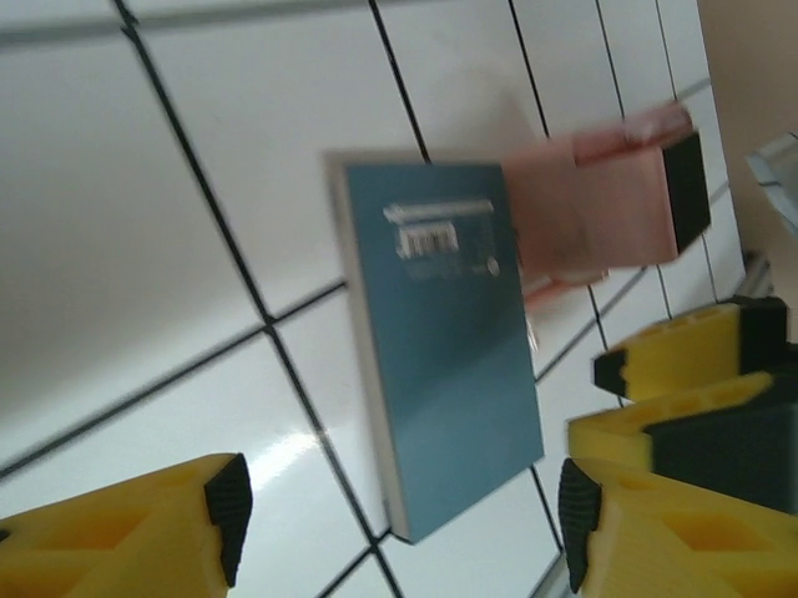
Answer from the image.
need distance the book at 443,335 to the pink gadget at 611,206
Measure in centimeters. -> Roughly 9.1 centimeters
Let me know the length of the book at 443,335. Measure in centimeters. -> Roughly 14.9 centimeters
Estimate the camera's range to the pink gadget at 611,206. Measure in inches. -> Roughly 8.3 inches
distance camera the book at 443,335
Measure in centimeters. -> Roughly 20.6 centimeters
